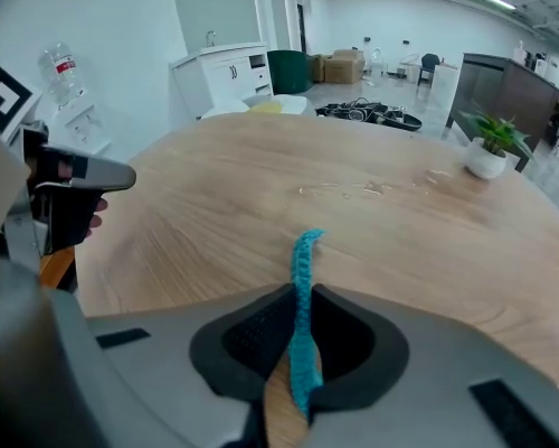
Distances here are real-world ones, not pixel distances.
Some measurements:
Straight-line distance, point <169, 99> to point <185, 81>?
Close to 24.0cm.

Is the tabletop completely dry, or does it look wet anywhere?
It looks wet in places, with some clear liquid spilled on it.

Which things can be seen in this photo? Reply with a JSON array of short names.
["wooden table", "teal strip", "gripper jaws", "potted plant", "plastic bottle", "white cabinet", "faucet", "dark green bin", "cardboard boxes", "black cables", "chair"]

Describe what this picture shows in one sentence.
A gripper with dark-tipped jaws is at a teal strip over a wooden table, with a bright white room in the background.

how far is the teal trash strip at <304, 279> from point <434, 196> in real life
About 17.3cm apart.

